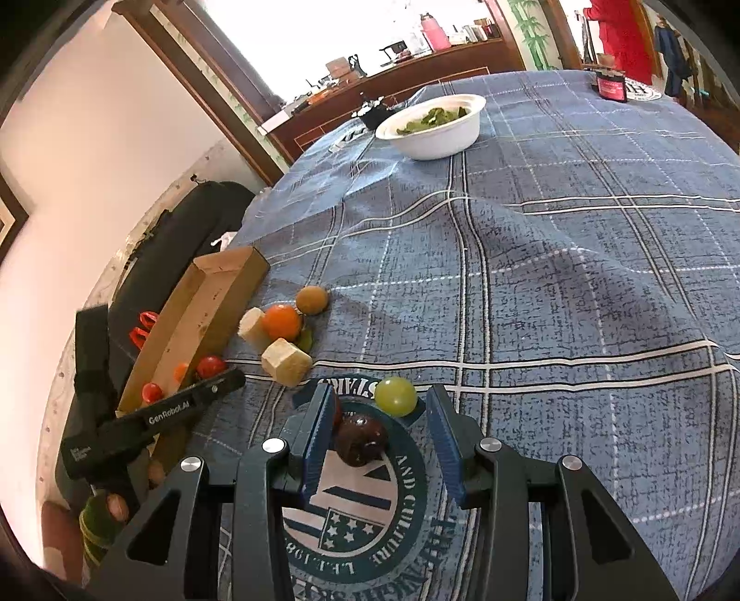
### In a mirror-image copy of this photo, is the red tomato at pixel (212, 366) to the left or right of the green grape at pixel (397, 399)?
Right

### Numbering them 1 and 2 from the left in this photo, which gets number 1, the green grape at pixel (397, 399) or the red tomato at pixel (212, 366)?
The red tomato

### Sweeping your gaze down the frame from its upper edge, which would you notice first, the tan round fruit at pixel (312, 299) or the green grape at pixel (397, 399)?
The tan round fruit

